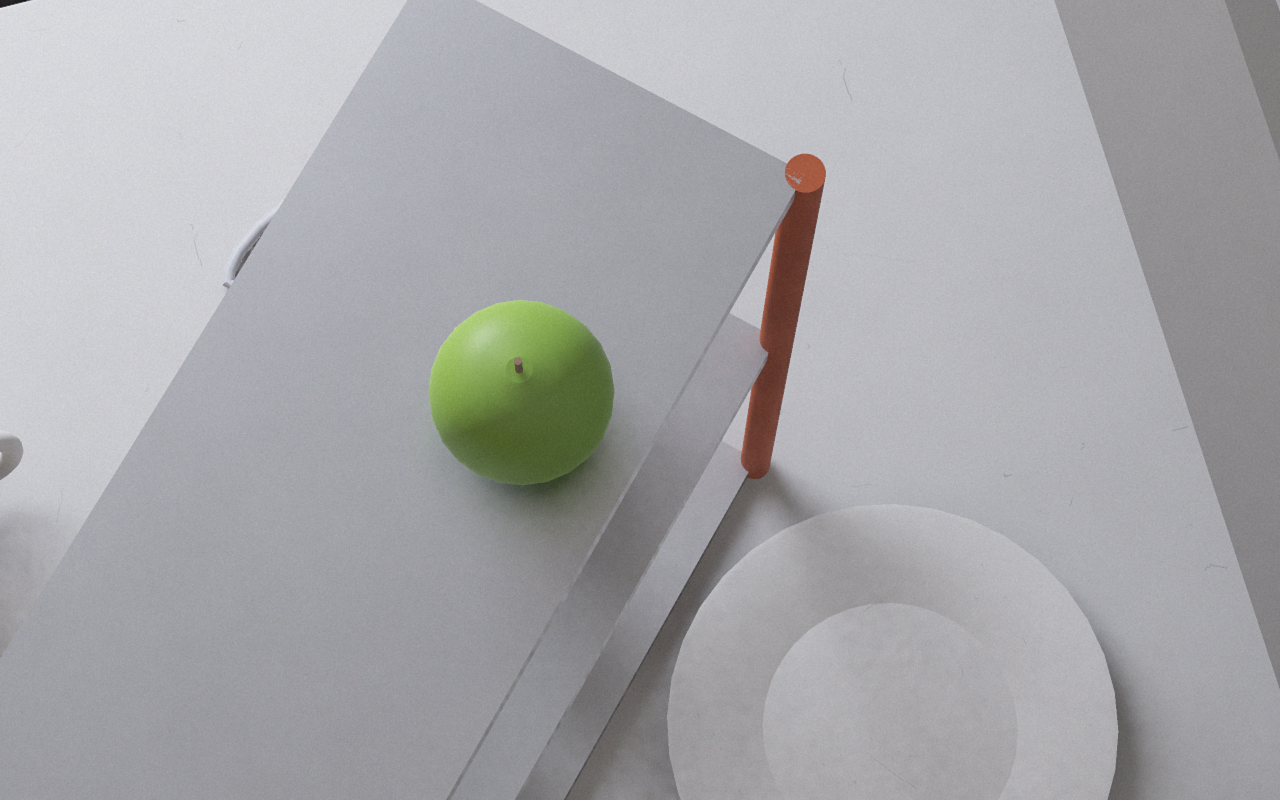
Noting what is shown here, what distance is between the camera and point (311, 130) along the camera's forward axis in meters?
1.520

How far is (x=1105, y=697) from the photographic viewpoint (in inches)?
56.40

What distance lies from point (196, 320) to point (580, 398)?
530 millimetres

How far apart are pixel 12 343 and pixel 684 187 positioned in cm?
52.5

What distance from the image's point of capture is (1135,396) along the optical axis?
1487mm

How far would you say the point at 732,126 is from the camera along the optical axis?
4.992 feet

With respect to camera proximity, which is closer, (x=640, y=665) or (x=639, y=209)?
(x=639, y=209)

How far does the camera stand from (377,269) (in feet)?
3.493

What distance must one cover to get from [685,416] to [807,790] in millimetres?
250

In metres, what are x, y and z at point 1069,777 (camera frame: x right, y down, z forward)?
(0.196, 0.172, 1.427)

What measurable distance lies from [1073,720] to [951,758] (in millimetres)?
59

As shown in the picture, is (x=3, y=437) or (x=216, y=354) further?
(x=3, y=437)

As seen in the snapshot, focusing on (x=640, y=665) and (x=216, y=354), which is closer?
(x=216, y=354)

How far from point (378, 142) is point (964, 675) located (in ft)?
1.615

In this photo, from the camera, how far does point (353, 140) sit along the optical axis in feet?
3.532

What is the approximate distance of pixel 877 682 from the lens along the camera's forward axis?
144.7 cm

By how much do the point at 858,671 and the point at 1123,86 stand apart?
0.298 m

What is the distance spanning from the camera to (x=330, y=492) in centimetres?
104.4

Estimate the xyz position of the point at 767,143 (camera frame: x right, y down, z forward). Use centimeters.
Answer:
(6.2, -12.5, 151.9)

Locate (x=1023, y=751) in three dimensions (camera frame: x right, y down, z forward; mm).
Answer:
(176, 162, 1438)

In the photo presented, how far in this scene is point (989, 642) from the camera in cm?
145.1
